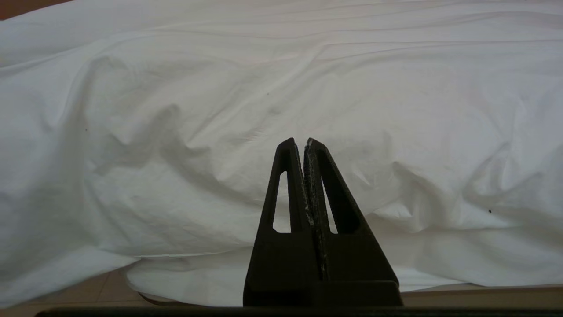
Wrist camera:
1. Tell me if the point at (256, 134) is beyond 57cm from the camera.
No.
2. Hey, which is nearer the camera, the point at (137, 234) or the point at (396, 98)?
The point at (396, 98).
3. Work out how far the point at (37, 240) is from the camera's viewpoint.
32.7cm.
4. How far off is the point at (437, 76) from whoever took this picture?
29.8cm.
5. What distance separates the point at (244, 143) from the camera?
30.4cm.
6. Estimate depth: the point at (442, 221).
32.0cm.
